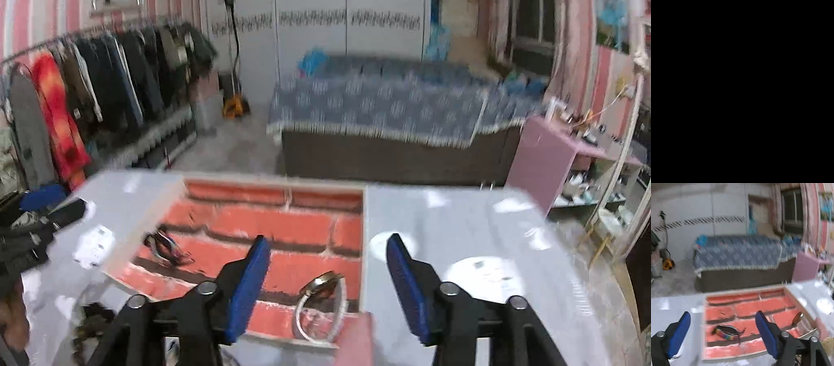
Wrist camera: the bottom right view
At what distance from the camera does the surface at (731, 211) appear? Approximately 299.2 cm.
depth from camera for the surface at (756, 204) The surface at (756, 204) sits about 321.0 cm away.
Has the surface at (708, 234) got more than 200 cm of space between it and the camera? yes
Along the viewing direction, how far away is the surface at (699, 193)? It's 243.3 cm away.
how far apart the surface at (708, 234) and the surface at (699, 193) I'd say 137.5 cm.
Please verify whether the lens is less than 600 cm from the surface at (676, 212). yes
